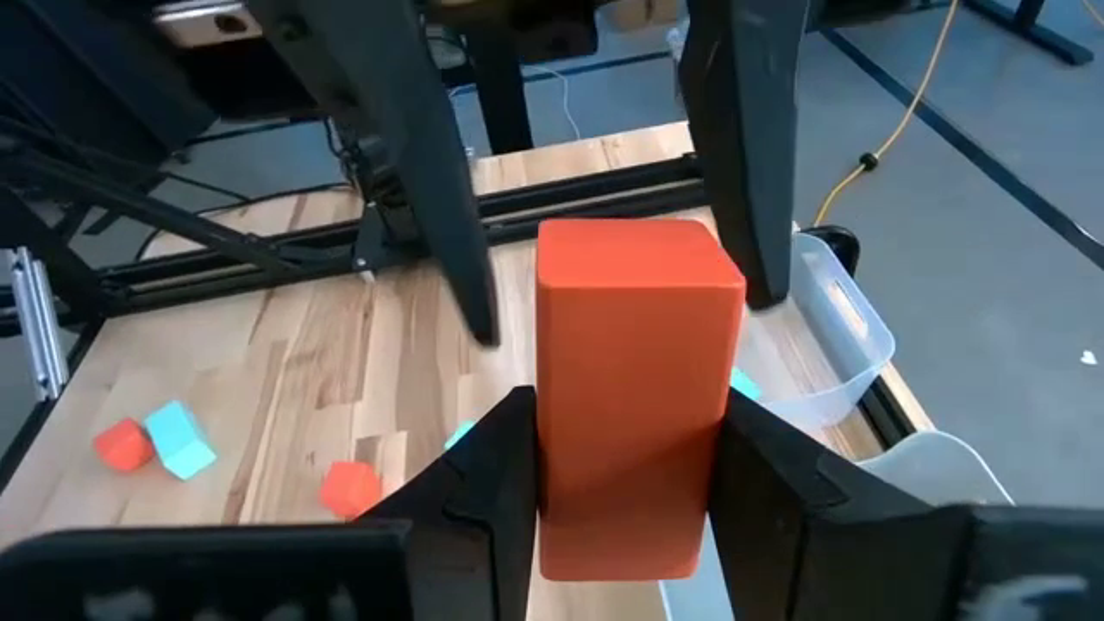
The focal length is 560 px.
Could a parallel gripper set to 5 centimetres close around the red-orange bar block near (642, 287)?
=> yes
